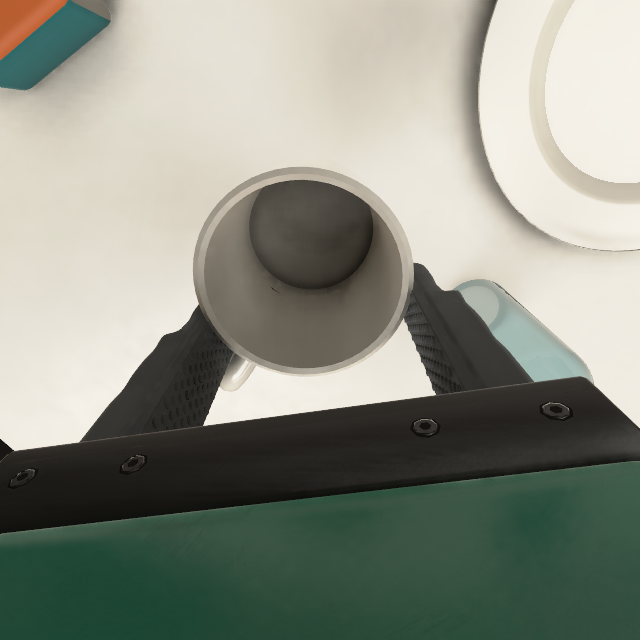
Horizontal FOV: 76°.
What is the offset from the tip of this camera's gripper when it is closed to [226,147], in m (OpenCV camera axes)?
(-0.070, -0.126, 0.133)

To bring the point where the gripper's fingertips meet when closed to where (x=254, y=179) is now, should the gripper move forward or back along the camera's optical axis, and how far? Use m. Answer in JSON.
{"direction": "back", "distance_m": 0.052}

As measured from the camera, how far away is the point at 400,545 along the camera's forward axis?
49 mm

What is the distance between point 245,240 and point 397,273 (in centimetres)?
9.4

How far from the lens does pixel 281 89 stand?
0.301 metres

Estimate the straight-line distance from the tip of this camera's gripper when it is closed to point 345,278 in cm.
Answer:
5.7

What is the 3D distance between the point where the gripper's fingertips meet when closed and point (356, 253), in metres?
0.059

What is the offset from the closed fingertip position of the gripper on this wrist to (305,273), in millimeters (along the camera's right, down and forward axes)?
(-6, -19, 50)

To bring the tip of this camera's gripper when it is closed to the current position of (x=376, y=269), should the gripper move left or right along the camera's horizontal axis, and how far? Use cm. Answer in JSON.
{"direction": "right", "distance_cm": 3.0}

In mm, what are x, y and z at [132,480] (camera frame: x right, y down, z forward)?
(-31, 27, 68)

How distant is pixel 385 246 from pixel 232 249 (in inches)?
2.76

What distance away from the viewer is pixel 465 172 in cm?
32.4

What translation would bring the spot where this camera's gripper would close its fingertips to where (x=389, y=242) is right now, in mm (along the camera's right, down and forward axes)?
(31, -24, -17)

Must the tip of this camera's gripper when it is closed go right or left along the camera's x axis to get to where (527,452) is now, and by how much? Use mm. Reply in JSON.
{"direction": "right", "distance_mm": 32}

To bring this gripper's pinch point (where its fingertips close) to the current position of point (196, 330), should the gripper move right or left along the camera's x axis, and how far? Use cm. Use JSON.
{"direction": "left", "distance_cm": 4.3}

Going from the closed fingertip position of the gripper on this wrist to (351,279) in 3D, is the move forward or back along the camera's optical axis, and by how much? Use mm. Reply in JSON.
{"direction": "forward", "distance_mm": 45}

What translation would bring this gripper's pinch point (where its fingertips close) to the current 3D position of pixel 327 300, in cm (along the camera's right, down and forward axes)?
(0.6, -0.3, 3.7)

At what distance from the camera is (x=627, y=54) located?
11.26 inches

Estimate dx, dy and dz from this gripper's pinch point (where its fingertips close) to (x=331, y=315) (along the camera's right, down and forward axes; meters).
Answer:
(0.008, 0.005, 0.019)

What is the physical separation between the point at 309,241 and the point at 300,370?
0.295 ft
